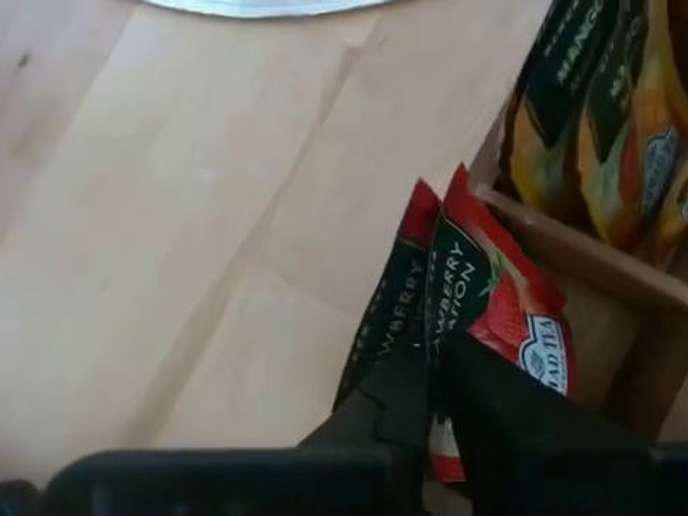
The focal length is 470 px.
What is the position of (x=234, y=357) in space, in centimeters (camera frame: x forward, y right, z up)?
(16.4, -3.7, -3.4)

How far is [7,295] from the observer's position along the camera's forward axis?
181 millimetres

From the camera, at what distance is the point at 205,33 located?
0.179 m

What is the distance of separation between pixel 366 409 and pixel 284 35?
150mm

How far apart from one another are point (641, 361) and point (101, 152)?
7.91 inches

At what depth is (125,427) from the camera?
16.8 cm

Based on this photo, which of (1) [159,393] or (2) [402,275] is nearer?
(2) [402,275]

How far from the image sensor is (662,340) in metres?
0.131

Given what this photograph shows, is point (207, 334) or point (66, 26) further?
point (66, 26)

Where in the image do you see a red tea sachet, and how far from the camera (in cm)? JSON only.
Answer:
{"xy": [508, 310], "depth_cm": 10.7}

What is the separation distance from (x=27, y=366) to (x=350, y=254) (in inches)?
4.87

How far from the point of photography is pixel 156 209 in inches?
6.88

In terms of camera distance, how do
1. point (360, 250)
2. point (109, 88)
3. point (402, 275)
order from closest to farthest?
point (402, 275) → point (360, 250) → point (109, 88)

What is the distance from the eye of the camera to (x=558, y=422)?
60 mm

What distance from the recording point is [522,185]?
116 millimetres

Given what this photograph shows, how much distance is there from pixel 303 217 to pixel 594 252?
3.72 inches

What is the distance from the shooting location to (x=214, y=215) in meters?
0.171

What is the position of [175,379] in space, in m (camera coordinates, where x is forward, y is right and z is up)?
(0.167, -0.058, -0.042)
